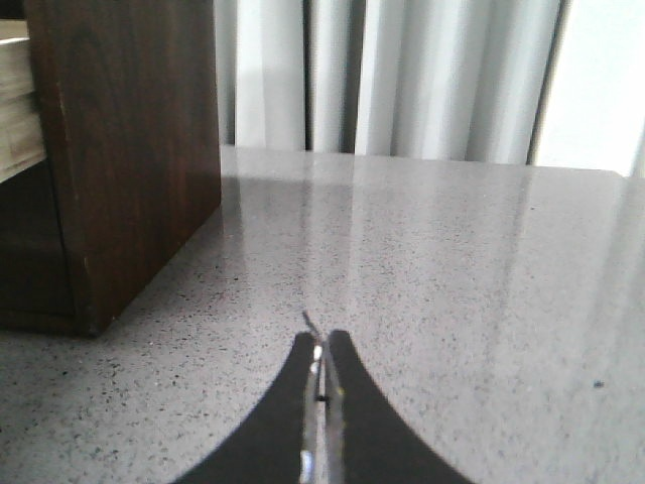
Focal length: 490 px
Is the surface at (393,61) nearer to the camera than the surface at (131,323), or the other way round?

the surface at (131,323)

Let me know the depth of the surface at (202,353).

30.0 cm

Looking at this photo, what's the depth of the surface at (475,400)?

26.9 cm

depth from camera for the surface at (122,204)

32.2 cm

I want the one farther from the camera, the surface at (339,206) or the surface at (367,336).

the surface at (339,206)

